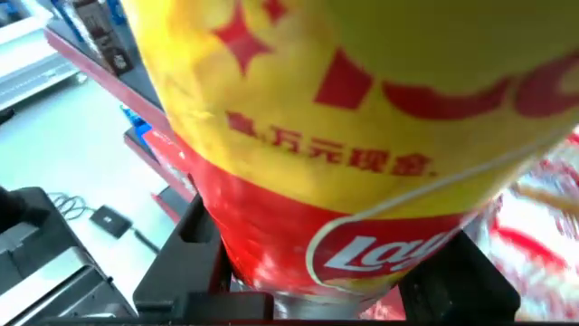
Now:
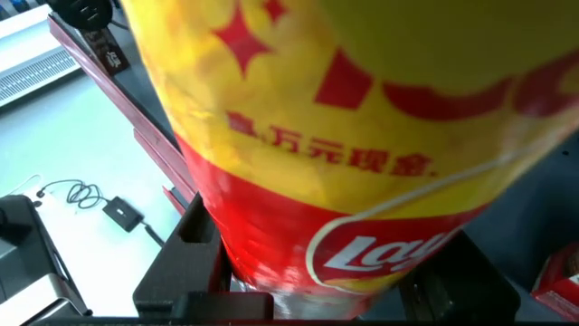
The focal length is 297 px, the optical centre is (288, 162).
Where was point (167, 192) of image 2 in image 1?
[157, 197]
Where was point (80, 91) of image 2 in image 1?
[57, 105]
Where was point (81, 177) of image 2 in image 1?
[65, 190]
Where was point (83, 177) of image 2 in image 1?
[67, 190]
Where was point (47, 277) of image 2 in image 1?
[70, 250]
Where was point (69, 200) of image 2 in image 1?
hidden
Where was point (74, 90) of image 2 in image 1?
[52, 104]
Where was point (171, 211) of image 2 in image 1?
[161, 216]
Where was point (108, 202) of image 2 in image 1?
[94, 211]
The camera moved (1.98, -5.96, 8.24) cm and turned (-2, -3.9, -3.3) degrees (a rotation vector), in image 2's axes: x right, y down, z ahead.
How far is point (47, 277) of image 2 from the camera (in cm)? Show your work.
Match in image 1: (70, 250)
Lens distortion: small
With the camera's turn undone = (70, 250) rotated by (2, 3.9, 3.3) degrees = (97, 224)
Disparity in y = 224 - 277 = -53 px
Pixels from centre = 224 - 162 = 62 px
Depth = (focal length · move down - pixels from centre · move ahead) / disparity = (297 · (-5.96) - 62 · 8.24) / (-53) = (-1770.12 - 510.88) / (-53) = -2281 / (-53) = 43.0 cm
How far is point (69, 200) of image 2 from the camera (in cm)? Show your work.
Match in image 1: hidden, so can't triangulate
Depth by eye ≈ 153.6 cm
